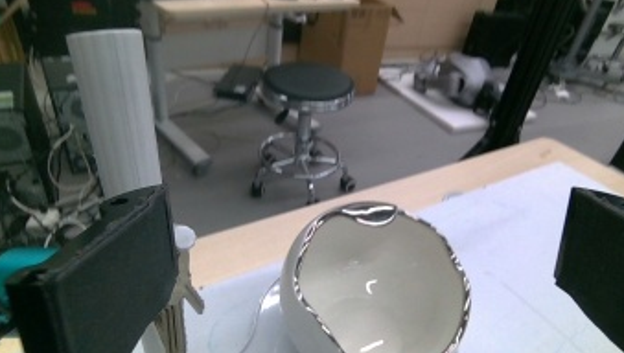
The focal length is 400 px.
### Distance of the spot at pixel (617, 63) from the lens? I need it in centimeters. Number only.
337.2

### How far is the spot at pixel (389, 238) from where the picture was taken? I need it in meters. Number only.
0.322

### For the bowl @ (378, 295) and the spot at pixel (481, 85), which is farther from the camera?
spot at pixel (481, 85)

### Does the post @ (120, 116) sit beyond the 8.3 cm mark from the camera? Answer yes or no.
Yes.

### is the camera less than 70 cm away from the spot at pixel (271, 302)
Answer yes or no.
Yes.

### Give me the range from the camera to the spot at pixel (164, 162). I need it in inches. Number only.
66.1

